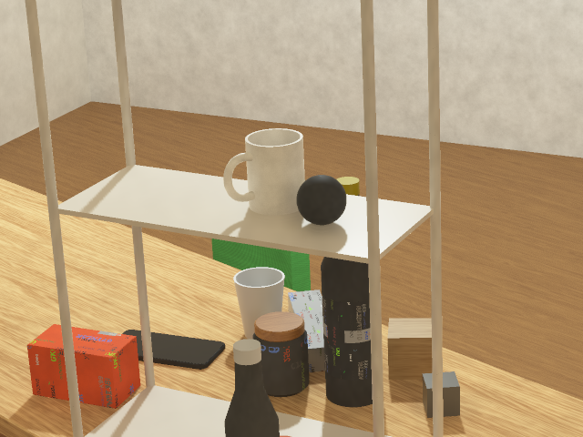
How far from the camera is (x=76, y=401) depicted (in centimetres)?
190.6

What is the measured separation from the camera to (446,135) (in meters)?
5.561

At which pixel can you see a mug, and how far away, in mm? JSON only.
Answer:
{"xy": [270, 171], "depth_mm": 1743}

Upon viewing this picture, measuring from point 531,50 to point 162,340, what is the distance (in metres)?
3.351

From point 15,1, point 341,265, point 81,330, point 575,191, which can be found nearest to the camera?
point 341,265

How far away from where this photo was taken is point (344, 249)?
1.656 m

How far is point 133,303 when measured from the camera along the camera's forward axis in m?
2.335

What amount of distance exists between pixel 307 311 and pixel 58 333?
36.0cm

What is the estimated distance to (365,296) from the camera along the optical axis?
6.373ft

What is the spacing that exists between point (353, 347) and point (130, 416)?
0.304 metres

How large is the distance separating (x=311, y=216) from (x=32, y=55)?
1.214 ft

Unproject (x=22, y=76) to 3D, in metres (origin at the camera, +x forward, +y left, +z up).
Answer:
(5.834, 1.026, 0.544)

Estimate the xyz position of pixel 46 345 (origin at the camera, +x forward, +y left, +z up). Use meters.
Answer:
(2.037, 0.327, -0.169)

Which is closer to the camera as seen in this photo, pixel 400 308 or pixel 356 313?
pixel 356 313

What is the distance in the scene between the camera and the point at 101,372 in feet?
6.590

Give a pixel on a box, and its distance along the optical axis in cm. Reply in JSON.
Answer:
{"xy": [95, 366], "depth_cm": 200.9}

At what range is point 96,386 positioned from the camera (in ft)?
6.629

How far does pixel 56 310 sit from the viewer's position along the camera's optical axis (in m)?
2.323

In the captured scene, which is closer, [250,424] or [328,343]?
[250,424]
